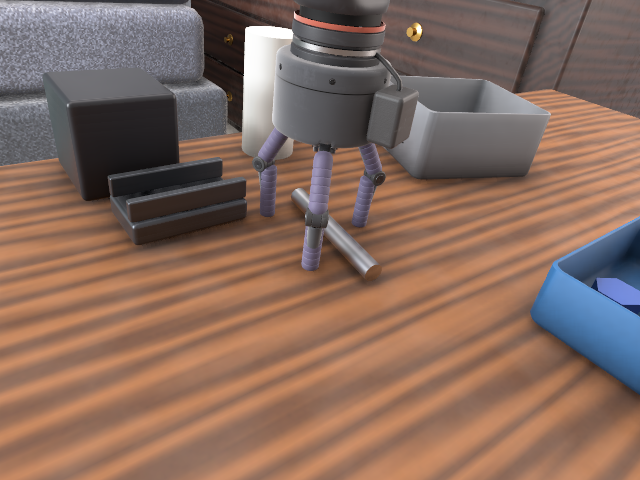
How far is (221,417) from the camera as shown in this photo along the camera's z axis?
0.255 metres

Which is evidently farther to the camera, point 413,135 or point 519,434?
point 413,135

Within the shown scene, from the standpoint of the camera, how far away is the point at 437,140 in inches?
20.18

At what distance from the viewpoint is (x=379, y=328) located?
1.074 feet

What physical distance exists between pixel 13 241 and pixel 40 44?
5.662 ft

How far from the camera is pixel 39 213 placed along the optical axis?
0.395 m

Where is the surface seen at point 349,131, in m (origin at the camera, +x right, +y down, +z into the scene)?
(0.020, -0.075, 0.326)

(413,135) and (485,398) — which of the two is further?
(413,135)

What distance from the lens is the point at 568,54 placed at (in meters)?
1.208

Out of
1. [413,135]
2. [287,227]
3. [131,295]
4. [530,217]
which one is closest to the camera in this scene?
[131,295]

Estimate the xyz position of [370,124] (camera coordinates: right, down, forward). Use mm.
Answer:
(35, -80, 327)

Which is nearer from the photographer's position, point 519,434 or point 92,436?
point 92,436

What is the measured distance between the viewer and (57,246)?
0.361 meters

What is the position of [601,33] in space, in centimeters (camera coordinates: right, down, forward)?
(74.1, -54.3, 124.6)

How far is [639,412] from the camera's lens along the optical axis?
11.50 inches

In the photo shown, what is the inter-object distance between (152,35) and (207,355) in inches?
77.90

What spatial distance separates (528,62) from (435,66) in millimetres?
301

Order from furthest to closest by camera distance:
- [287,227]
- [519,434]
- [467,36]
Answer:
1. [467,36]
2. [287,227]
3. [519,434]

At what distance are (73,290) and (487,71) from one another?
133.7 centimetres

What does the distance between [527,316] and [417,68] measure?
136.9 centimetres

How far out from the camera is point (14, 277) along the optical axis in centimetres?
32.7

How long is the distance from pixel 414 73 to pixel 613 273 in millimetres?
1302

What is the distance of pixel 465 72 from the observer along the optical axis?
1.426 meters
